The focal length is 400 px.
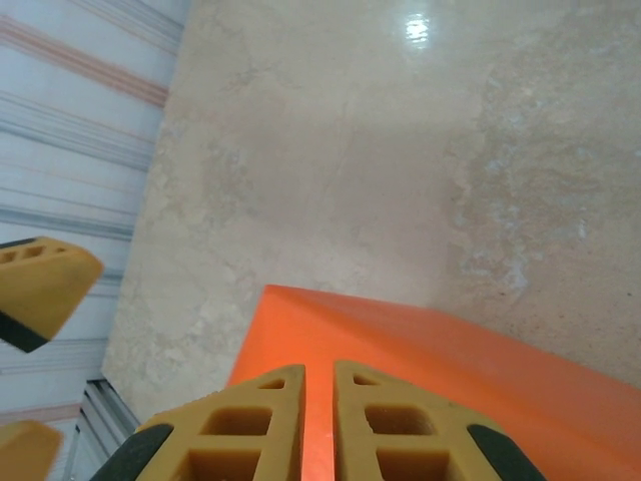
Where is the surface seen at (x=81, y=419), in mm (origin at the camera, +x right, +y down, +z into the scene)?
(-382, 292, 631)

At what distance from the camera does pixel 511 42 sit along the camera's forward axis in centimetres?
25.6

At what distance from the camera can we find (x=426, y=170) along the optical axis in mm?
283

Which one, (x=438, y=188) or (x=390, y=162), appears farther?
(x=390, y=162)

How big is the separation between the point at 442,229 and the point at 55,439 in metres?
0.233

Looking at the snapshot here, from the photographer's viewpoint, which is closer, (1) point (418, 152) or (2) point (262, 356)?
(2) point (262, 356)

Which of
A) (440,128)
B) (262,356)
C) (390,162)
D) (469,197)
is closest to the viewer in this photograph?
(262,356)

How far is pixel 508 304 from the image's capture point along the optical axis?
0.234m

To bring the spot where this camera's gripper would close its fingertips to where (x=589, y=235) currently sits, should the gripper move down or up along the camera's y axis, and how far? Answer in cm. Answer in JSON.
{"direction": "up", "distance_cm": 3.5}

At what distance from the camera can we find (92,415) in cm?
60.4

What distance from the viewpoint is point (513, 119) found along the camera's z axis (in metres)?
0.248

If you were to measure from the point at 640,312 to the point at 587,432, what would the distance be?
5.63 inches

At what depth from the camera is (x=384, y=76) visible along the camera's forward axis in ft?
1.058

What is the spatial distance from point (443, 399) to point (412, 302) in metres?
0.208

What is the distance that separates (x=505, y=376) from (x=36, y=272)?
0.215 metres

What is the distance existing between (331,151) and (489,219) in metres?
0.154

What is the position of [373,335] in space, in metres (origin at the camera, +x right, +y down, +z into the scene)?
(0.017, 0.031, 0.124)

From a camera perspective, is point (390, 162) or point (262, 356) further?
point (390, 162)

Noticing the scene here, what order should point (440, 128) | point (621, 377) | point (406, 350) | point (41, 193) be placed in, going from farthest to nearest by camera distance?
point (41, 193)
point (440, 128)
point (621, 377)
point (406, 350)

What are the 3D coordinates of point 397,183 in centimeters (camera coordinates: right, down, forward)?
(6.0, -4.1, 29.9)

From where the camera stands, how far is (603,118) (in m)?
0.215

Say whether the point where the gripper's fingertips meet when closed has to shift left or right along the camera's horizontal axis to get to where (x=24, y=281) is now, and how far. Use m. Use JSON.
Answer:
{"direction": "left", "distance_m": 0.150}

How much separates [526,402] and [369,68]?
0.987ft

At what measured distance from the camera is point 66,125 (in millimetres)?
545

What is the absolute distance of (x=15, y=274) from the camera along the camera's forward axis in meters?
0.195

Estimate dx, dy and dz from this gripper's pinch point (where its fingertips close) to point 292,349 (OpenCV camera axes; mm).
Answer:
(-9, 4, 42)

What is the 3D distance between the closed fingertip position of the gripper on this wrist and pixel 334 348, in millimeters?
32
